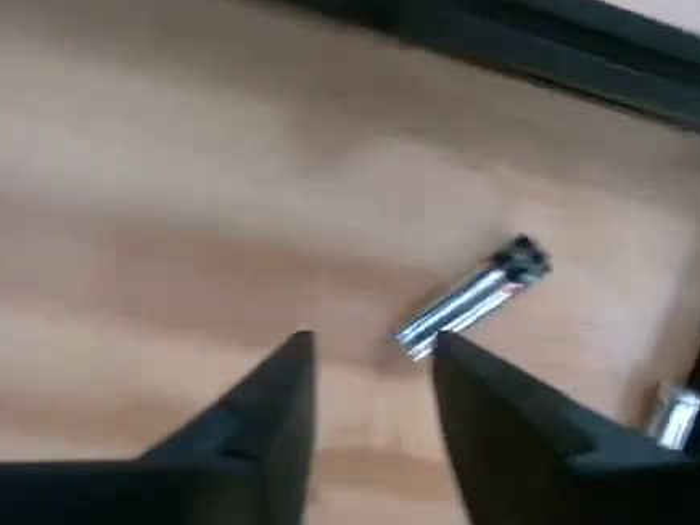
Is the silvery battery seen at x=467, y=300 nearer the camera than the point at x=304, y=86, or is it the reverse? the point at x=304, y=86
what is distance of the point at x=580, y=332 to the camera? 17.7 cm
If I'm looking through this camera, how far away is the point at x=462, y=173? 15.7 cm
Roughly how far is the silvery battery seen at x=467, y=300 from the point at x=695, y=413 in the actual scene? 9.2 cm
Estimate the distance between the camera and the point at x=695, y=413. 18.1 cm
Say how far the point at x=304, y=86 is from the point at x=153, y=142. 4.4 cm
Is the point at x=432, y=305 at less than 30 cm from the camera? yes
